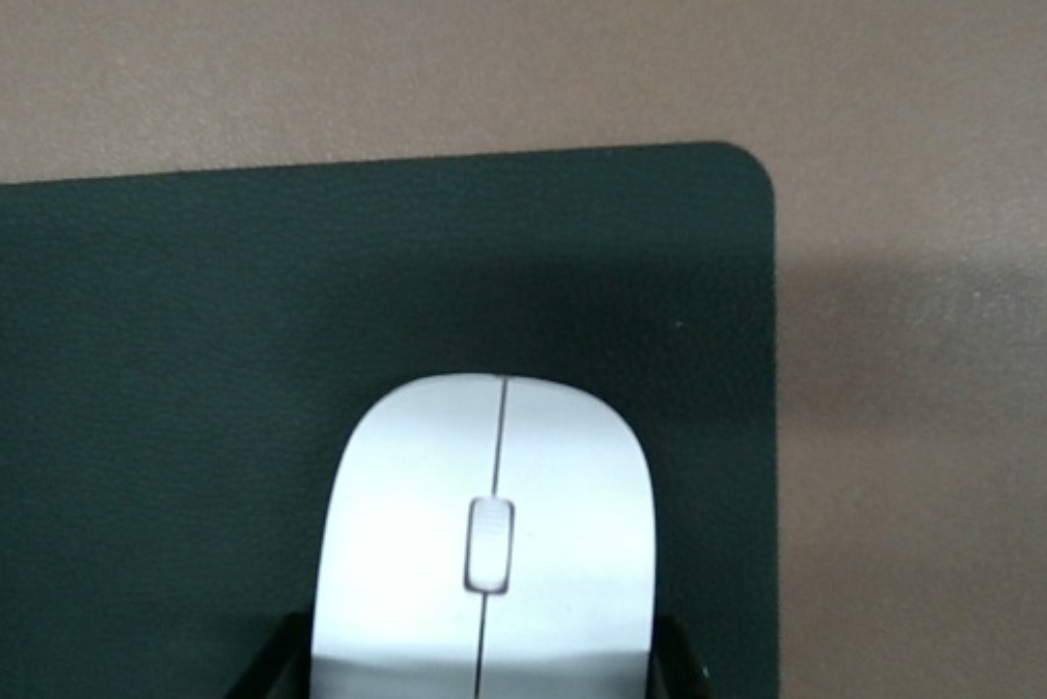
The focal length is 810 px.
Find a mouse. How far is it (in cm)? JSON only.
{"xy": [486, 602], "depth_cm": 12.7}
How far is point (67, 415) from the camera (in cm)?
15.2
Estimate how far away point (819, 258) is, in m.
0.149
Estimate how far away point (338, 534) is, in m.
0.129
